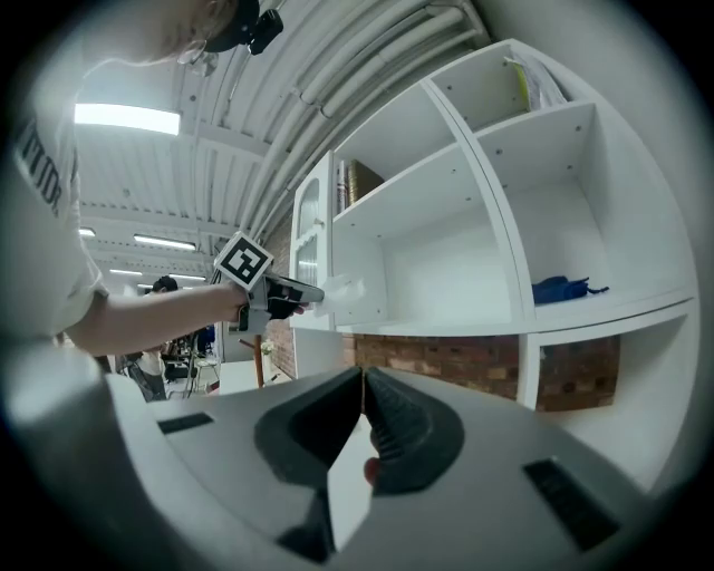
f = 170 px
Order the point at column 508, row 238 and the point at column 453, row 147 by distance to the camera: which is closest?
The point at column 508, row 238.

Order the point at column 331, row 201 and the point at column 289, row 242 by distance to the camera: which is closest?
The point at column 331, row 201.

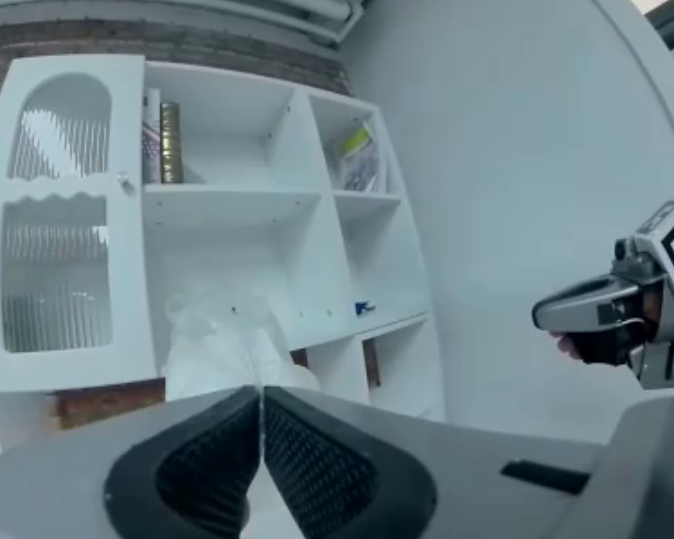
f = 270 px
Order the point at column 67, row 304 and the point at column 374, row 70 by distance to the camera: which is closest?
The point at column 67, row 304.

Order the point at column 396, row 76 and the point at column 299, row 126 by distance to the camera: which is closest?
The point at column 299, row 126.

